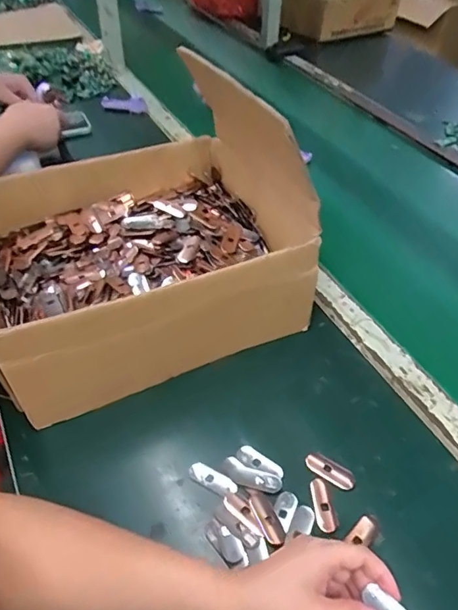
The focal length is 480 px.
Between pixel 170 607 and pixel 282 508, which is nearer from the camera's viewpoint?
pixel 170 607

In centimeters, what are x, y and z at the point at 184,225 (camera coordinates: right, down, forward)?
(-5.8, -10.4, 63.4)

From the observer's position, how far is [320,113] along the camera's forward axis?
1294mm

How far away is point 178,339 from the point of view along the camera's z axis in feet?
1.648

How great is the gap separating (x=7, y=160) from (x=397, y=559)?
0.822m

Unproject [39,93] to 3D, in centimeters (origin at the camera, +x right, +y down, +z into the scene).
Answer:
(-31.8, -35.4, 82.4)

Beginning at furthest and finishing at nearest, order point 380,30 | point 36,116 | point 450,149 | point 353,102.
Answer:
point 380,30
point 353,102
point 450,149
point 36,116

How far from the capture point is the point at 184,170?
2.303 ft

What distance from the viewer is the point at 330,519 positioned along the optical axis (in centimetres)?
43.4

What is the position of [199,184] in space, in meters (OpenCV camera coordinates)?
(-0.042, -0.173, 0.698)

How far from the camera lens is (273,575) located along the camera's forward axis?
0.352 metres

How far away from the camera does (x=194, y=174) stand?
705 mm

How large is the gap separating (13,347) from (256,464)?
0.254m

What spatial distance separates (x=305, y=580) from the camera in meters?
0.344

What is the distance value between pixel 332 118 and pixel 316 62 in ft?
0.454

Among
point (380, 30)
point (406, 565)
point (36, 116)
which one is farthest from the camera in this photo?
point (380, 30)

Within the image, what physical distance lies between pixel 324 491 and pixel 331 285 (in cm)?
28.8

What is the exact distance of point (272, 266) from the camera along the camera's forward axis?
495mm

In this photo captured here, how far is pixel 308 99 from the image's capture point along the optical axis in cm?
128.3

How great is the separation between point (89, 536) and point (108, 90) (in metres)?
0.933

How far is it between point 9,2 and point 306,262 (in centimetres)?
138.0

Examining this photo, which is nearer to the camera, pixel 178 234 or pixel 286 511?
pixel 286 511
